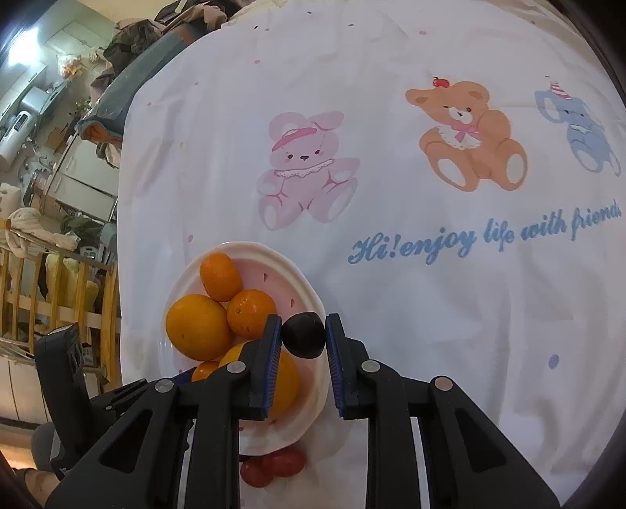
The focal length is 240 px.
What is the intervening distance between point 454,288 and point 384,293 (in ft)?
0.17

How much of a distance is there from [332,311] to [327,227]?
0.223ft

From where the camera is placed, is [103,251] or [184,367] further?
[103,251]

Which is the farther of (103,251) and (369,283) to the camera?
(103,251)

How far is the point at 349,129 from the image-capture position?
0.21 meters

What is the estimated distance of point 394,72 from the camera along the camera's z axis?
19.9 centimetres

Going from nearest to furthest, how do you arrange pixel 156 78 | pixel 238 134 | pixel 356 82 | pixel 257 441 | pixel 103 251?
pixel 257 441, pixel 356 82, pixel 238 134, pixel 156 78, pixel 103 251

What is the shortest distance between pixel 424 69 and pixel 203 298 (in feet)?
1.09

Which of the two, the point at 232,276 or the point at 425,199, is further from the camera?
the point at 232,276

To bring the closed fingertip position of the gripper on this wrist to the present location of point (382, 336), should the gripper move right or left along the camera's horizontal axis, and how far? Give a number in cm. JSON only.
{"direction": "right", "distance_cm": 5.3}

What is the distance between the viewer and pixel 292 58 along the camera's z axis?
0.911ft

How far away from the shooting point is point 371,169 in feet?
0.62

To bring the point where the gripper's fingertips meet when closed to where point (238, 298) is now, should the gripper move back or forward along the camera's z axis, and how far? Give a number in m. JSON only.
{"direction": "forward", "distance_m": 0.063}

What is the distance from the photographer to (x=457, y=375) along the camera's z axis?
122 millimetres

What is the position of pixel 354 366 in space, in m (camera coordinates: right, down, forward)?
(0.019, 0.039, 0.082)

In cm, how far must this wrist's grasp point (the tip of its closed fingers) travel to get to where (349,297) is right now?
5.6

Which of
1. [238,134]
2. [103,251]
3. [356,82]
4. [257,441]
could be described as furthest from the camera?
[103,251]

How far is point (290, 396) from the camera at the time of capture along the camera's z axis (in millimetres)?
152

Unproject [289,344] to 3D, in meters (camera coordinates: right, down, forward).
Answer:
(-0.007, 0.042, 0.117)

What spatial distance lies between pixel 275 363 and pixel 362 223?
12.7 cm

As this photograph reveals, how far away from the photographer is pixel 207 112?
0.32 m

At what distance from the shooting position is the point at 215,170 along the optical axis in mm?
280

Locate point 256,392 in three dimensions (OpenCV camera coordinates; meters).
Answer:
(-0.016, 0.044, 0.072)

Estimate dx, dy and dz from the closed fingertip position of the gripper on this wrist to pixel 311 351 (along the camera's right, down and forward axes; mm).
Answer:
(3, 10, -13)

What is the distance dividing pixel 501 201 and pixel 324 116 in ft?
0.64

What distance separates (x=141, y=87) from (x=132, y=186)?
25.0 cm

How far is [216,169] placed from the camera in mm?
279
